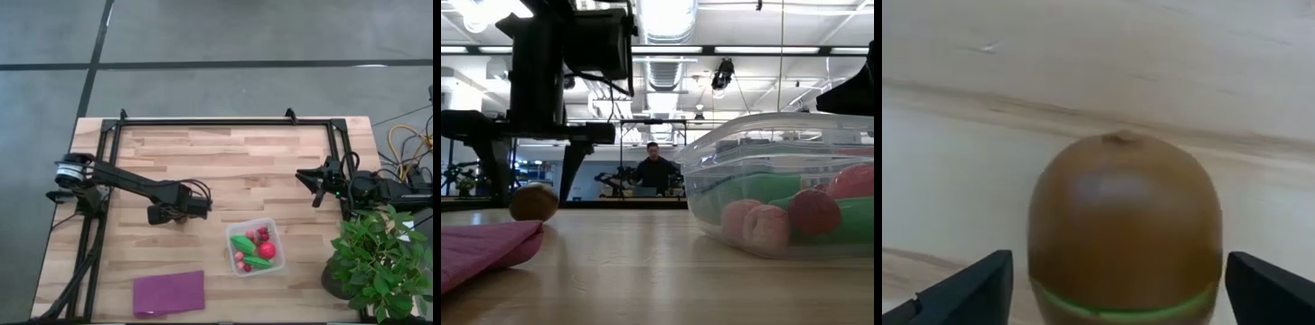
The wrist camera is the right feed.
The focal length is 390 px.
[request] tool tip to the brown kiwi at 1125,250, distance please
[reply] The brown kiwi at 1125,250 is 0.4 inches away.
